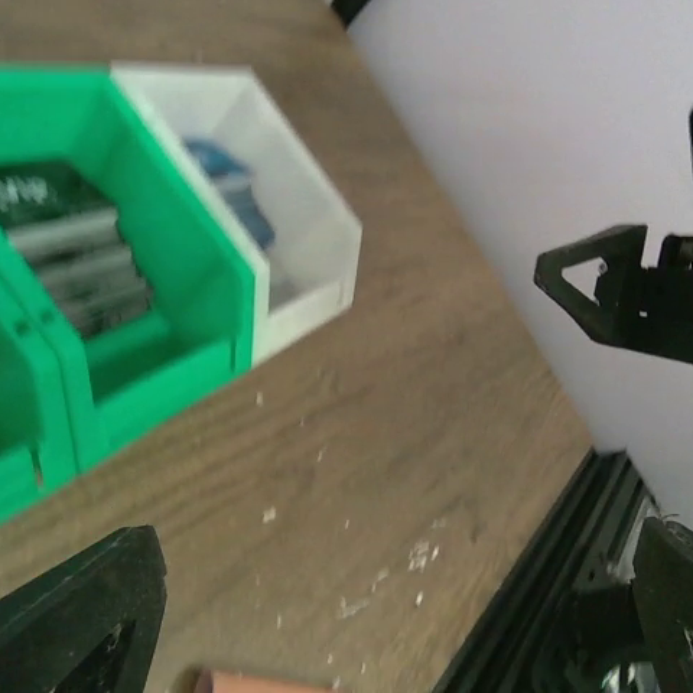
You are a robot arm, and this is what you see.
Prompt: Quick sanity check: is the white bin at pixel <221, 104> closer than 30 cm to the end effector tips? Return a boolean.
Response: False

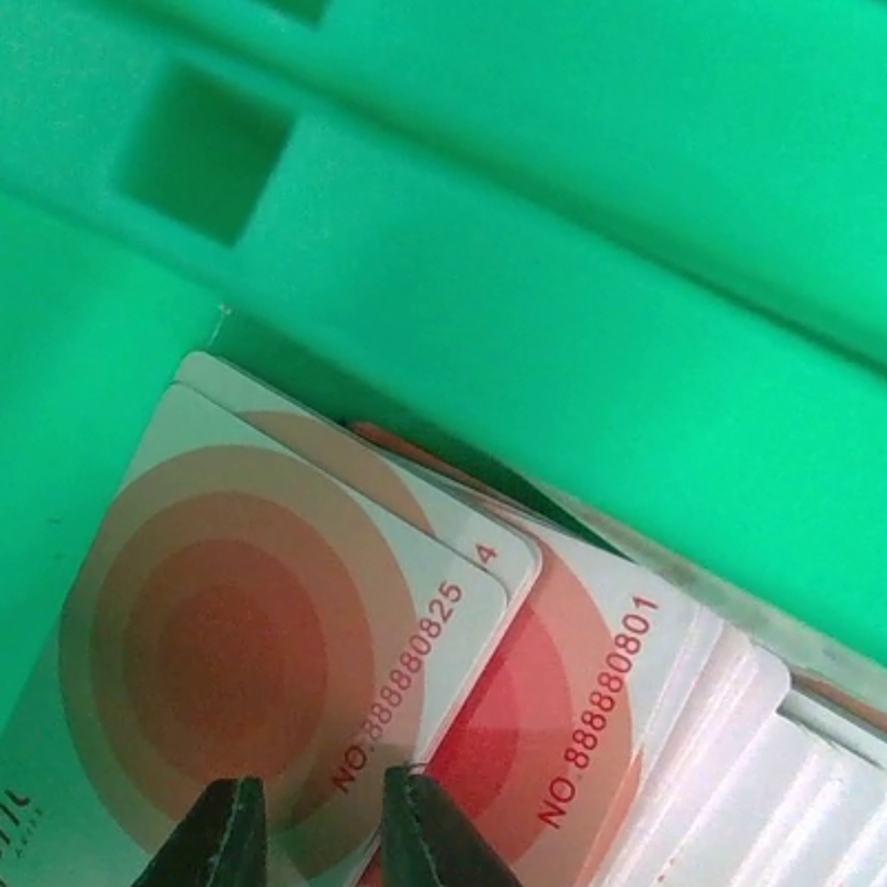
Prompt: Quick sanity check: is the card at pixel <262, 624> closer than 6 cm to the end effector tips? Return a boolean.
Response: True

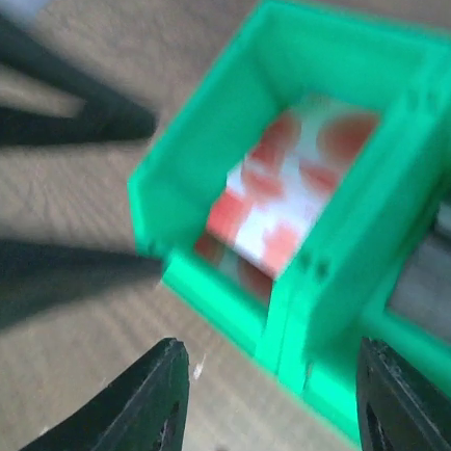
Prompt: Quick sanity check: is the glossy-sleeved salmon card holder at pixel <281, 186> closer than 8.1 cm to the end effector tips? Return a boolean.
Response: False

